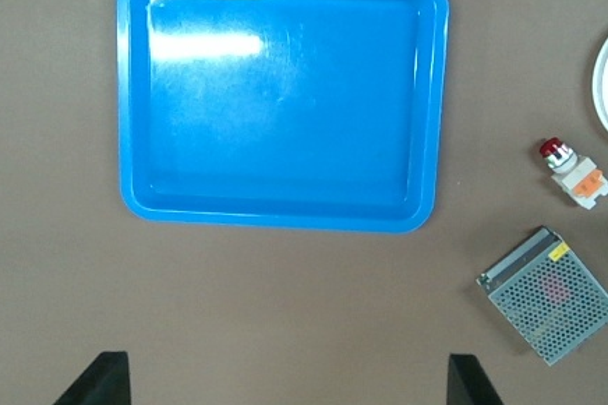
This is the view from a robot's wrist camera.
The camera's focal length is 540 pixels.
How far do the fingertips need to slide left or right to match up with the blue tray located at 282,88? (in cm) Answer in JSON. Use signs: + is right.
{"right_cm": -3.3}
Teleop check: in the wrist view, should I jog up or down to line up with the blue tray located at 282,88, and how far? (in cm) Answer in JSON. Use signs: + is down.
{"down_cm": -12.2}
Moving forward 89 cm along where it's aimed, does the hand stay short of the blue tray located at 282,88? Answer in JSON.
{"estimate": false}
